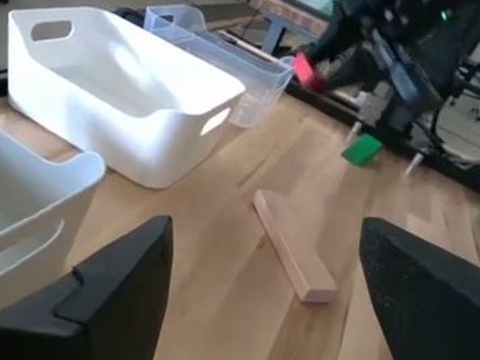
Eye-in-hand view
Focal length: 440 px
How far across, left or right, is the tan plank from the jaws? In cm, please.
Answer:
3.7 cm to the right
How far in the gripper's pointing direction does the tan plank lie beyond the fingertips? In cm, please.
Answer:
21.7 cm
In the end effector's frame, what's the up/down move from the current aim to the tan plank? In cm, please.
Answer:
13.1 cm down
